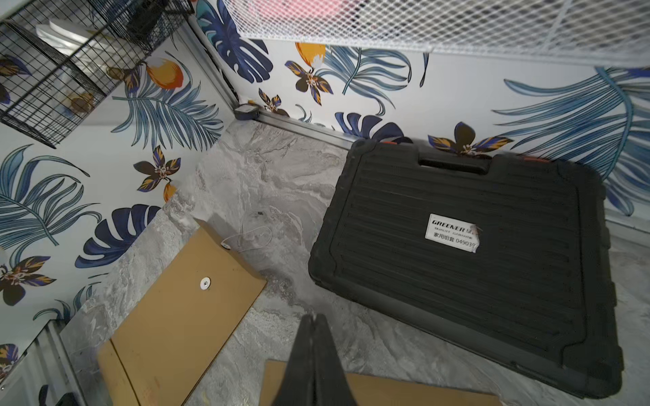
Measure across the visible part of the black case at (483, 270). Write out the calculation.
Physical span ≈ 28.0 cm
Endpoints: (456, 344), (526, 159)
Span in pixels = √((526 − 456)² + (344 − 159)²) = 198 px
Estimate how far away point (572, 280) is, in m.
0.273
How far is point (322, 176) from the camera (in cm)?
54.6
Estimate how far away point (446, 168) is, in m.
0.399
